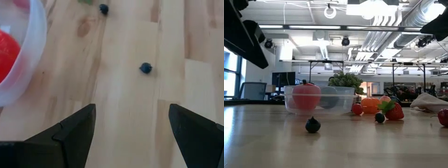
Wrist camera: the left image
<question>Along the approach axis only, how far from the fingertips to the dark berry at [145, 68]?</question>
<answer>roughly 0.106 metres</answer>
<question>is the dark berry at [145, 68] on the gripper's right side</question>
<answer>yes</answer>
